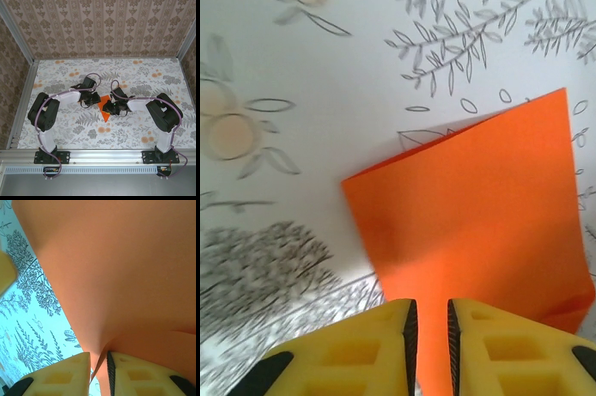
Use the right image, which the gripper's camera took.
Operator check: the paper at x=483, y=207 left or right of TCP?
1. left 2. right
2.

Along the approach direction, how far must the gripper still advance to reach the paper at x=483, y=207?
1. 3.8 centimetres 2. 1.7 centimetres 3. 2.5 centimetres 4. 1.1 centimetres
1.

